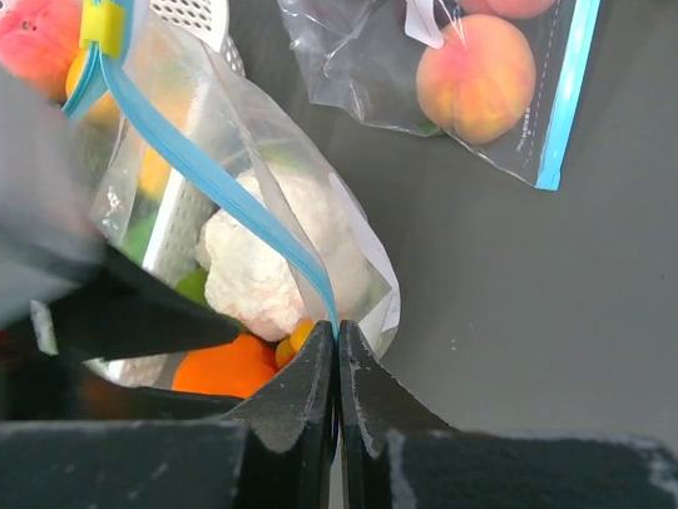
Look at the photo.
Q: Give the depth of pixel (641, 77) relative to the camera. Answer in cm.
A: 32.1 cm
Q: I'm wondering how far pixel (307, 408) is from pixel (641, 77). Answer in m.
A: 0.346 m
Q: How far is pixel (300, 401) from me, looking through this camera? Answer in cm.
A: 8.8 cm
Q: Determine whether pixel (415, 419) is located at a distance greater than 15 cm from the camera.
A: nope
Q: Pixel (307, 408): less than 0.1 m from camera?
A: yep
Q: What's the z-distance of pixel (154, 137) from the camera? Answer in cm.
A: 14.0 cm
